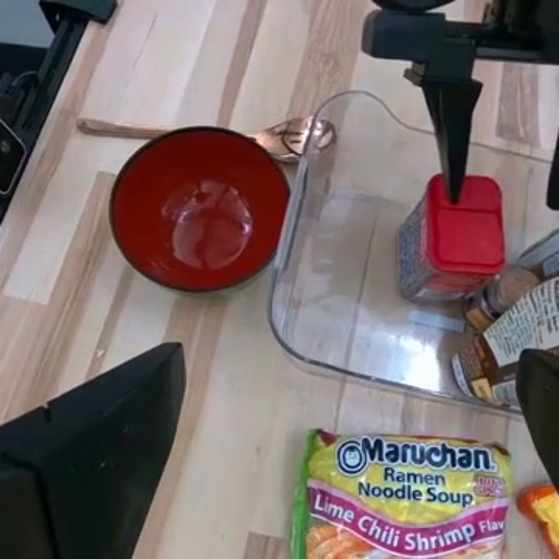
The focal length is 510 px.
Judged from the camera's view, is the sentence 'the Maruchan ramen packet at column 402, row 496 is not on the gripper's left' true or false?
true
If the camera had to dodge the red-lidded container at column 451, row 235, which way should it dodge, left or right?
left
